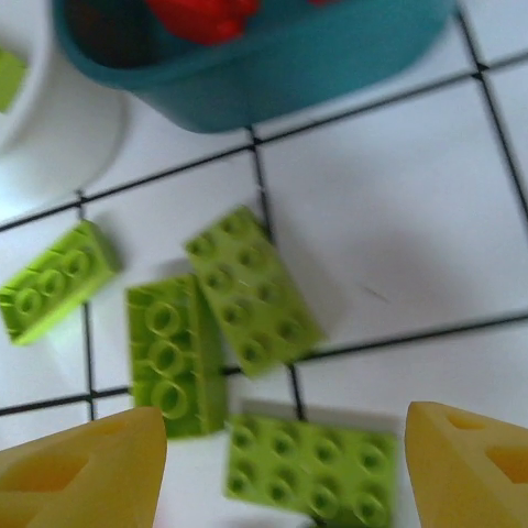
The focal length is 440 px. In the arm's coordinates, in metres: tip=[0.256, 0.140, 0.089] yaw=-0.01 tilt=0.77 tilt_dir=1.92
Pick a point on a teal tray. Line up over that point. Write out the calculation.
Teal tray: pixel (304, 54)
Where the gripper would land: (349, 405)
Error right in the image ≈ 0.001 m
Error up in the image ≈ 0.116 m
Image right, in the arm's axes = (cos(yaw), sin(yaw)) = (cos(-0.01), sin(-0.01)) = (1.000, -0.010)
Image up, in the arm's axes = (-sin(yaw), cos(yaw)) = (0.010, 1.000)
Move = error right × image right + error up × image up = 0.001 × (1.000, -0.010) + 0.116 × (0.010, 1.000) = (0.002, 0.116) m
New position = tip + move = (0.256, 0.140) + (0.002, 0.116) = (0.258, 0.256) m
Length of the move = √(0.002² + 0.116²) = 0.116 m
Lined up already (within 0.02 m)? 0.116 ≥ 0.02, so no
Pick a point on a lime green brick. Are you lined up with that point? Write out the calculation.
Lime green brick: pixel (79, 263)
Where the gripper would land: (349, 405)
Error right in the image ≈ -0.125 m
Error up in the image ≈ 0.066 m
Image right, in the arm's axes = (cos(yaw), sin(yaw)) = (cos(-0.01), sin(-0.01)) = (1.000, -0.010)
Image up, in the arm's axes = (-sin(yaw), cos(yaw)) = (0.010, 1.000)
Move = error right × image right + error up × image up = -0.125 × (1.000, -0.010) + 0.066 × (0.010, 1.000) = (-0.124, 0.067) m
New position = tip + move = (0.256, 0.140) + (-0.124, 0.067) = (0.132, 0.207) m
Length of the move = √((-0.124)² + 0.067²) = 0.141 m
Lined up (within 0.02 m)? 0.141 ≥ 0.02, so no
